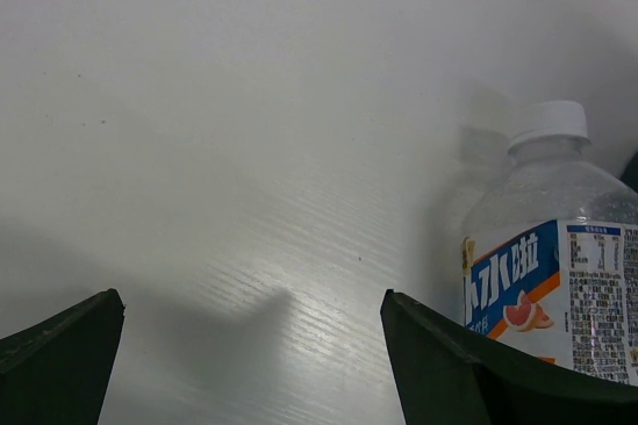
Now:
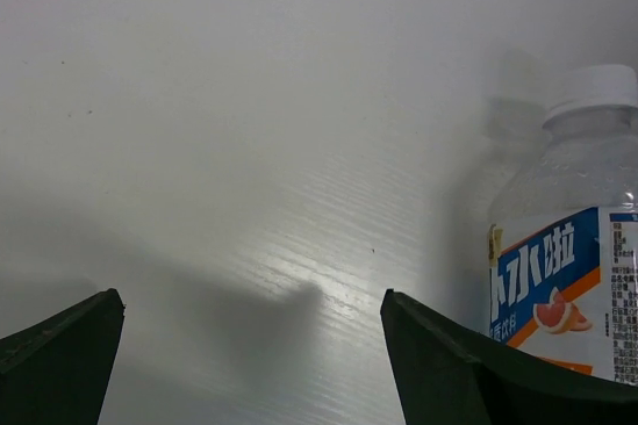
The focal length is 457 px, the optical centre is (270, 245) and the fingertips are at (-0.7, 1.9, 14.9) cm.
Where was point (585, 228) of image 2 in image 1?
[546, 238]
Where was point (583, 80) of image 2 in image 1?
[541, 113]
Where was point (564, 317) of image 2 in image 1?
[530, 316]
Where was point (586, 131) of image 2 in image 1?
[545, 156]
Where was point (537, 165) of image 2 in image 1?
[504, 184]
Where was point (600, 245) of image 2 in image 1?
[559, 253]
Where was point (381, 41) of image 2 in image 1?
[368, 71]
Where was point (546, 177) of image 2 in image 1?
[512, 194]
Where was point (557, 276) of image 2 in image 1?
[523, 281]
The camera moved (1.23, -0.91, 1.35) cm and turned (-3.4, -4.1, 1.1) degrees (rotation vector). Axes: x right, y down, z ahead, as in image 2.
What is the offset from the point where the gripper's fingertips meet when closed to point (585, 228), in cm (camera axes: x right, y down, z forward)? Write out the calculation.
Match in image 1: (546, 238)
Lens distortion: small
Without the rotation = (546, 238) rotated by (3.4, 4.1, -1.1) degrees = (593, 204)
Shift in y = 204 - 228 = -24 px
Pixels from centre = 204 - 245 = -41 px
Depth = (focal length * move down - pixels from centre * move ahead) / shift = (457 * (-0.91) - (-41) * 1.35) / (-24) = (-415.87 - (-55.35)) / (-24) = -360.52 / (-24) = 15.0 cm
Right of the camera: about 10.5 cm
Down from the camera: about -0.6 cm
Offset = (right, down, depth) - fingertips = (10.5, -0.6, 15.0) - (-0.7, 1.9, 14.9) = (11.2, -2.5, 0.1) cm
Would closing now pinch that exact spot? no
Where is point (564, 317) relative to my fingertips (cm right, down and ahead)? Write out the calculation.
Match in image 1: (530, 316)
Lens distortion: small
Without the rotation = (530, 316) rotated by (3.4, 4.1, -1.1) degrees = (574, 286)
Shift in y = 286 - 317 = -31 px
Pixels from centre = 286 - 245 = 41 px
Depth = (focal length * move down - pixels from centre * move ahead) / shift = (457 * (-0.91) - 41 * 1.35) / (-31) = (-415.87 - 55.35) / (-31) = -471.22 / (-31) = 15.2 cm
Right of the camera = (x - centre x) * depth / focal length = (564 - 270) * 15.2 / 457 = 9.8 cm
Down from the camera = (y - centre y) * depth / focal length = (317 - 245) * 15.2 / 457 = 2.4 cm
Offset = (right, down, depth) - fingertips = (9.8, 2.4, 15.2) - (-0.7, 1.9, 14.9) = (10.5, 0.5, 0.3) cm
Would closing now pinch that exact spot? no
